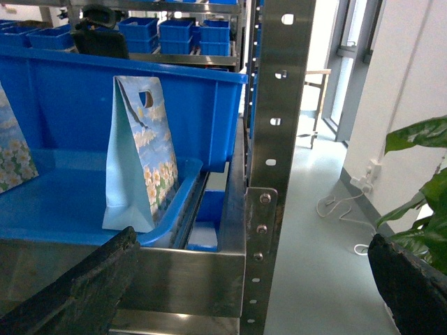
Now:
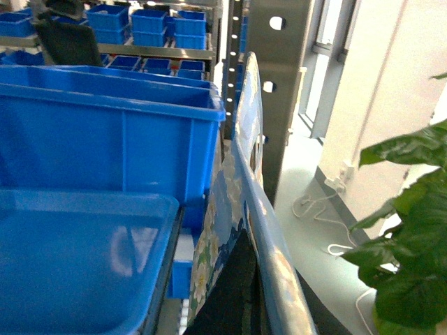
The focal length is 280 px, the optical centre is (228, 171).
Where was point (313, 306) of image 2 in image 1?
on the gripper
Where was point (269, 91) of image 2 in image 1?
[288, 22]
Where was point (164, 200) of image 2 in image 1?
[189, 161]
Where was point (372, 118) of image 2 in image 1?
[400, 113]
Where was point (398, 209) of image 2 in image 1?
[427, 195]
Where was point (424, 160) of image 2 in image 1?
out of view
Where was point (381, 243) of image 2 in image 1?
[411, 234]
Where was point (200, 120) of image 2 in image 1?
[223, 82]
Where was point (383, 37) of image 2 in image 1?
[410, 30]
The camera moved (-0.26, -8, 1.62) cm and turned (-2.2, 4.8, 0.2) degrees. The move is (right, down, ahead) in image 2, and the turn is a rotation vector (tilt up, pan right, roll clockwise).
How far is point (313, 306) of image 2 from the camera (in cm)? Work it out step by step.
Match in image 1: it moves with the camera, so can't triangulate
Depth by eye ≈ 6.5 cm
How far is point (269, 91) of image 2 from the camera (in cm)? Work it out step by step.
Match in image 1: (288, 22)
Lens distortion: small
Without the rotation = (288, 22) rotated by (2.2, -4.8, -0.2) degrees = (264, 10)
Shift in y = 10 - 91 = -81 px
Pixels from centre = 10 - 171 = -161 px
Depth = (focal length · move down - pixels from centre · move ahead) / shift = (280 · (-8) - (-161) · 1.62) / (-81) = (-2240 - (-260.82)) / (-81) = -1979.18 / (-81) = 24.4 cm
